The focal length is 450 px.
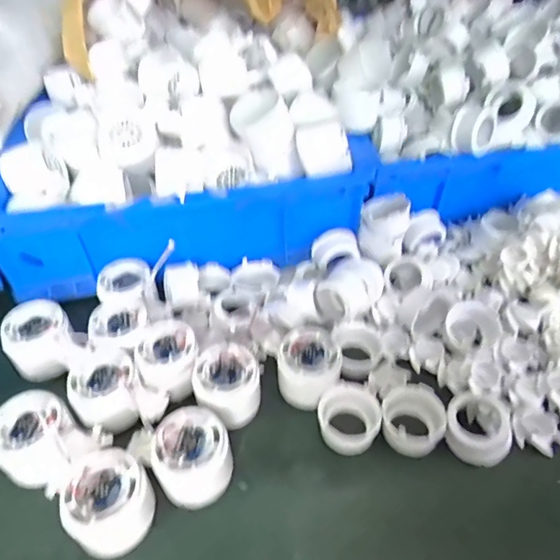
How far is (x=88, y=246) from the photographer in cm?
48.5

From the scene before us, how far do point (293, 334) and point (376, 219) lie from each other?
6.53 inches

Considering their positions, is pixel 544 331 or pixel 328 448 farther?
pixel 544 331

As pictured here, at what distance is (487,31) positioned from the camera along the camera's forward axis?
637mm

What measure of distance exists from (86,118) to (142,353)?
30.7 cm

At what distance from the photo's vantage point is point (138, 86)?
53.0cm

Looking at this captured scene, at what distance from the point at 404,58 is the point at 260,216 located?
0.939 feet

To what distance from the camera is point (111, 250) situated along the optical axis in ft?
1.619

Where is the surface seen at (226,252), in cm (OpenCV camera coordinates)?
(-6.1, -3.1, 52.2)

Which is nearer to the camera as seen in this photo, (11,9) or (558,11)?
(11,9)

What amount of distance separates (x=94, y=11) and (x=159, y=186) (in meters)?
0.316

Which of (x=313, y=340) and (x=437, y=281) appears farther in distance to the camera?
(x=437, y=281)

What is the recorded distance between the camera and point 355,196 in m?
0.496

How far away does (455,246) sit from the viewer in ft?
1.821

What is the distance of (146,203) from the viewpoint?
17.84 inches

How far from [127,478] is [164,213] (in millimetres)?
252

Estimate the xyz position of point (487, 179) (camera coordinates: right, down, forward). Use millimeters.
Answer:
(248, -120, 540)

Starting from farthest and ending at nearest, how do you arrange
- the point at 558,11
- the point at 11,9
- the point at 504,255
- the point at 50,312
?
the point at 558,11 → the point at 11,9 → the point at 504,255 → the point at 50,312

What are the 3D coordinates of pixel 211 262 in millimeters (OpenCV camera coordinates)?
(-80, -20, 524)

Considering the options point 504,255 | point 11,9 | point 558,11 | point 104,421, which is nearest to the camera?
point 104,421

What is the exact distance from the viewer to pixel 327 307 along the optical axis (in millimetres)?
471

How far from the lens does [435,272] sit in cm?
52.7

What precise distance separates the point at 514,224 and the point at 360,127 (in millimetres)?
219
